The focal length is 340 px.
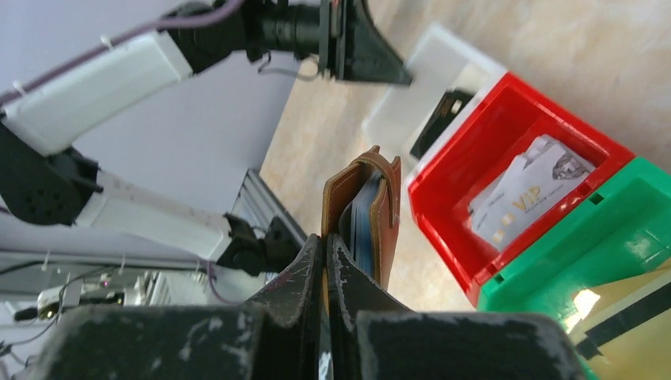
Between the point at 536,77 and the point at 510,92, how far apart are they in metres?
0.090

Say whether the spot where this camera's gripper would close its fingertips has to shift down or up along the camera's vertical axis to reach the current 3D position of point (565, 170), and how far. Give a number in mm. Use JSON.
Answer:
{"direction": "up", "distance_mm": 39}

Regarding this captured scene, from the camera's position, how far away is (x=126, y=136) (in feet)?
2.292

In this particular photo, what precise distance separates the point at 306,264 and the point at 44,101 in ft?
1.258

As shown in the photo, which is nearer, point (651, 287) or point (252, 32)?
point (651, 287)

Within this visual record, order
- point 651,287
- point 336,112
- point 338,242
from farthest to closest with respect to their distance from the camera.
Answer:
point 336,112 > point 651,287 > point 338,242

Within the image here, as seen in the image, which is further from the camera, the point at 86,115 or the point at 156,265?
the point at 156,265

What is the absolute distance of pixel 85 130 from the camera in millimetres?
377

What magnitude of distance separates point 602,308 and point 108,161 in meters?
0.824

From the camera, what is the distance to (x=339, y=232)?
0.492 ft

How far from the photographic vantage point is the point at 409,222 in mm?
447

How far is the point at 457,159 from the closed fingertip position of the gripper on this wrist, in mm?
229

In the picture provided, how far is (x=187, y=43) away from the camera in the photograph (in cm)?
35.5

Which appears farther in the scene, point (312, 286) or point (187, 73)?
point (187, 73)

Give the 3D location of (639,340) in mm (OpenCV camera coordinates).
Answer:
(220, 107, 245)

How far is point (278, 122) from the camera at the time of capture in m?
0.849

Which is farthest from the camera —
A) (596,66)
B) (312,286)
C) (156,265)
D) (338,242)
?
(156,265)

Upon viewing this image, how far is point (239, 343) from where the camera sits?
1.22 inches

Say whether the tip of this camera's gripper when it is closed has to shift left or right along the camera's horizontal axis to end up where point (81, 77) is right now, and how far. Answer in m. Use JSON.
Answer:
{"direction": "left", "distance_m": 0.255}

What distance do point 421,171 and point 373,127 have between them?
11.5 centimetres

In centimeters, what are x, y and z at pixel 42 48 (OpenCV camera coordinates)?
(-49.9, -24.4, 57.5)

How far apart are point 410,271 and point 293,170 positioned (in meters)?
0.355

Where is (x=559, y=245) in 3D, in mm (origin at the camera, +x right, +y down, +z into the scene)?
(163, 39, 247)

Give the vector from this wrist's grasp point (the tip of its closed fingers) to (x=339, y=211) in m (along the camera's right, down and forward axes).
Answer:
(0.005, -0.012, 0.001)

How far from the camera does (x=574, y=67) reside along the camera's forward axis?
1.065ft

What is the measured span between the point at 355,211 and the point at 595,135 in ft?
0.656

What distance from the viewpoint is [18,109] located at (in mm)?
334
